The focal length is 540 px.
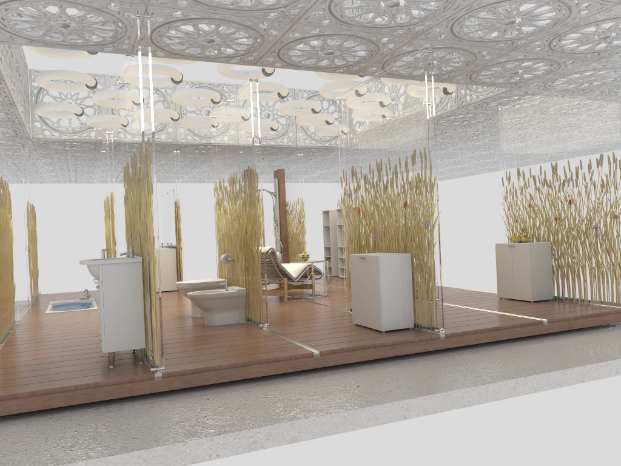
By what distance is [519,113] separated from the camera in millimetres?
7152

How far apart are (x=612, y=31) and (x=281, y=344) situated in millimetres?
4360

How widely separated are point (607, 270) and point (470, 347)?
2227 mm

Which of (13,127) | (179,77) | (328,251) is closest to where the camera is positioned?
(179,77)

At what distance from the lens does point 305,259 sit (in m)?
8.11

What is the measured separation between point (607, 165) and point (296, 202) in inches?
249

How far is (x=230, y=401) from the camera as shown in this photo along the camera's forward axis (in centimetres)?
368

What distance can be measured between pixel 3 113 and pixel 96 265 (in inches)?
124

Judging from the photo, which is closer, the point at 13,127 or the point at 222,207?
the point at 222,207

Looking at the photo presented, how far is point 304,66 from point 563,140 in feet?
10.8

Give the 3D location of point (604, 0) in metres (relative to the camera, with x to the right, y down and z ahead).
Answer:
(2.46, -1.94, 4.50)

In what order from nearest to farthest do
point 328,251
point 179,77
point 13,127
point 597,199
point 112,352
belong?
point 112,352, point 597,199, point 179,77, point 13,127, point 328,251

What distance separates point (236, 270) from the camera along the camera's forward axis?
250 inches

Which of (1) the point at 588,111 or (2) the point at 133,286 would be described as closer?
(2) the point at 133,286

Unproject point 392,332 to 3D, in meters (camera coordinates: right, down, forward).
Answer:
(0.77, 0.94, 5.07)

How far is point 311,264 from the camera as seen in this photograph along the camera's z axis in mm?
8571

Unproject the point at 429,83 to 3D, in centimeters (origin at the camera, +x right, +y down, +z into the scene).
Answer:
(110, -137, 494)

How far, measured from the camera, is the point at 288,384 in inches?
159

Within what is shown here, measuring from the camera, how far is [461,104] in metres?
8.32

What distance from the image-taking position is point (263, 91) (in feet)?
36.0

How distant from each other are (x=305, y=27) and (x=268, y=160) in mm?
8312

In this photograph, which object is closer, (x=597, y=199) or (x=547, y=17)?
(x=547, y=17)

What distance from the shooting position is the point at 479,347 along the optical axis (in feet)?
16.5
